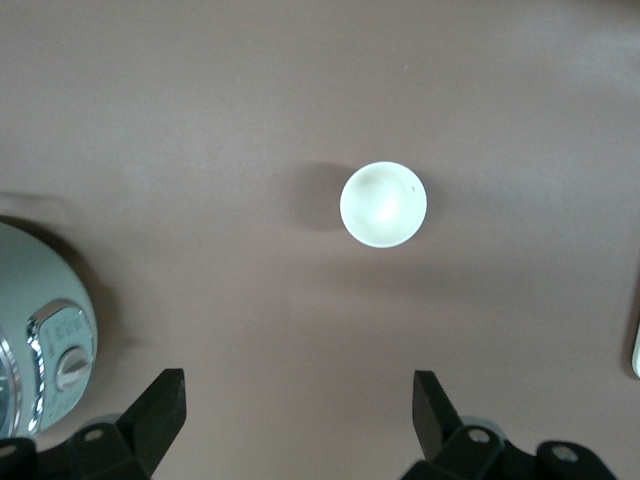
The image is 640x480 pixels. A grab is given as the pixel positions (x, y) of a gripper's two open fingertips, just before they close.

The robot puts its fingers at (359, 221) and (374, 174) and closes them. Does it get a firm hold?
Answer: No

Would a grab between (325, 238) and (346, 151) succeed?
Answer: No

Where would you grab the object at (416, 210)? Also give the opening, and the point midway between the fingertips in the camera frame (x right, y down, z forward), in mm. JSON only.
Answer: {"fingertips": [[358, 242], [392, 159]], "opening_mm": 90, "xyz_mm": [53, -43, 395]}

